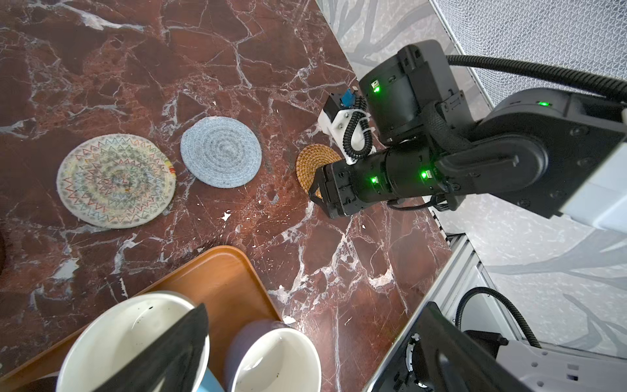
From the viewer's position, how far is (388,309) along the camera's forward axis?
15.31 inches

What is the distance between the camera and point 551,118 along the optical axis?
12.6cm

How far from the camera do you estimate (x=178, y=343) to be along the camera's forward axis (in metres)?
0.075

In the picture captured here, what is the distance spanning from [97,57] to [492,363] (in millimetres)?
444

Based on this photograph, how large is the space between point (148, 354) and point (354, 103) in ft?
0.902

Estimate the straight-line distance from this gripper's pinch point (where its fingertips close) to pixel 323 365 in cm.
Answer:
28.0

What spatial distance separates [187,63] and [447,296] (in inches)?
24.71

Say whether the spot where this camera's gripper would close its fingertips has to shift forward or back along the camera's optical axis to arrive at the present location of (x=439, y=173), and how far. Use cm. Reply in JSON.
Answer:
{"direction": "forward", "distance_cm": 9.8}

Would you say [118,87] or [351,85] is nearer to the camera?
[118,87]

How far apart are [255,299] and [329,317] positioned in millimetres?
119

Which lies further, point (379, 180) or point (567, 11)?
point (567, 11)

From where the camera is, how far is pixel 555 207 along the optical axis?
0.141m

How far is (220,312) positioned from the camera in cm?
26.8

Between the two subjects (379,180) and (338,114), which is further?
(338,114)

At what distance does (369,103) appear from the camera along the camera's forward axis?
0.209m

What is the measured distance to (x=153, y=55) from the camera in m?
0.313

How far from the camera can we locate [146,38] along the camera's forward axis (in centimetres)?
31.4

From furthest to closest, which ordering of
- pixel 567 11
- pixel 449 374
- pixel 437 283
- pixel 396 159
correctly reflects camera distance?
pixel 437 283 > pixel 567 11 > pixel 396 159 > pixel 449 374

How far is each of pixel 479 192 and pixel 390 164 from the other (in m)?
0.085

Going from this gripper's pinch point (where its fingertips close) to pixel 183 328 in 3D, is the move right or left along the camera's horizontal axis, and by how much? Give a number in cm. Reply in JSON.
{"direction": "left", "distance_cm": 4.6}

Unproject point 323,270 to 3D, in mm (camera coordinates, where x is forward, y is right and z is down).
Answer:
(351, 17, 112)

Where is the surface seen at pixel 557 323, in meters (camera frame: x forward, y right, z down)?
(0.487, 0.543, 0.265)

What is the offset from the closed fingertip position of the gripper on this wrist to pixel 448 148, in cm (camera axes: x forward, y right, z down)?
(7.8, 10.7, -8.5)

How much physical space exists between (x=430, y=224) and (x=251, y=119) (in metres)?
0.436

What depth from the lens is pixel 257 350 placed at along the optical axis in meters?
0.270

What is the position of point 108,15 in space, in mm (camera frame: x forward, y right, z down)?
(299, -277, -228)

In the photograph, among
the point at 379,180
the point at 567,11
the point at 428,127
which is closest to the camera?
the point at 428,127
